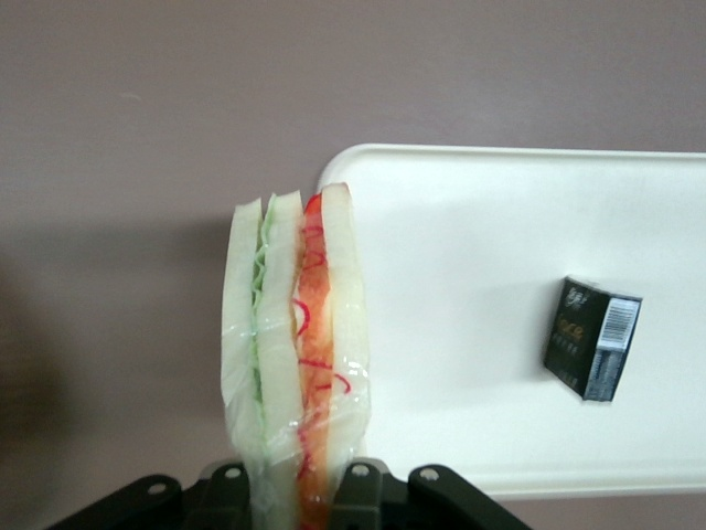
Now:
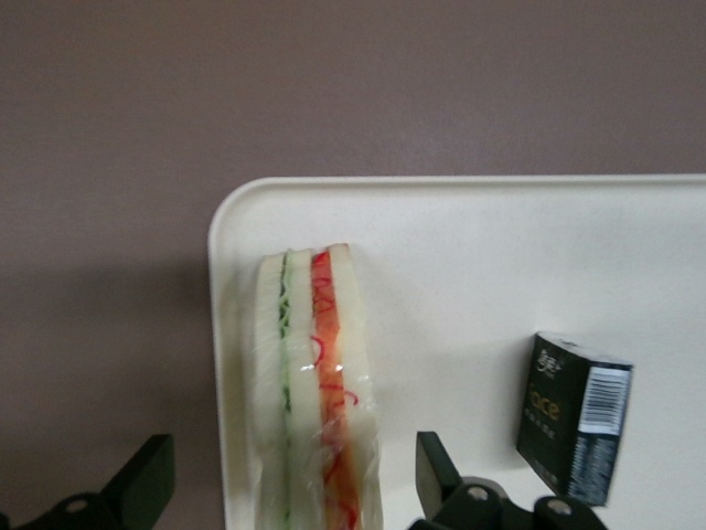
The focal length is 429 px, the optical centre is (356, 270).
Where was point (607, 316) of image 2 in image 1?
[624, 264]
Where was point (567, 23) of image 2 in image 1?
[614, 21]
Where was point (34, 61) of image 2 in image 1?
[187, 45]
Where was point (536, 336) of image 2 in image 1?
[566, 277]
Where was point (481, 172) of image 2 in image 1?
[533, 145]
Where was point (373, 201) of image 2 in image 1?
[446, 166]
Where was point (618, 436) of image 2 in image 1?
[626, 350]
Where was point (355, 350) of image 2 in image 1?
moved
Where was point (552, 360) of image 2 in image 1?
[580, 295]
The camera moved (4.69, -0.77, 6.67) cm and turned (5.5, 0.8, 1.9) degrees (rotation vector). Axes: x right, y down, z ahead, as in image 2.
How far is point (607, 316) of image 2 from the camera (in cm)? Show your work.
In image 1: (624, 264)
Lens distortion: small
Without the rotation = (624, 264) rotated by (-5.5, -0.8, -1.9) degrees = (617, 296)
Shift in y = 296 - 316 = -20 px
Pixels from centre = 296 - 270 = 26 px
Depth = (focal length × move down - pixels from centre × move ahead) / shift = (429 × (-0.77) - 26 × 6.67) / (-20) = (-330.33 - 173.42) / (-20) = -503.75 / (-20) = 25.2 cm
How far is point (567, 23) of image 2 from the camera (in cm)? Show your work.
In image 1: (614, 21)
Lens distortion: small
Without the rotation = (614, 21) rotated by (-5.5, -0.8, -1.9) degrees = (586, 67)
Shift in y = 67 - 23 = 44 px
Pixels from centre = 67 - 270 = -203 px
Depth = (focal length × move down - pixels from centre × move ahead) / shift = (429 × (-0.77) - (-203) × 6.67) / 44 = (-330.33 - (-1354.01)) / 44 = 1023.68 / 44 = 23.3 cm
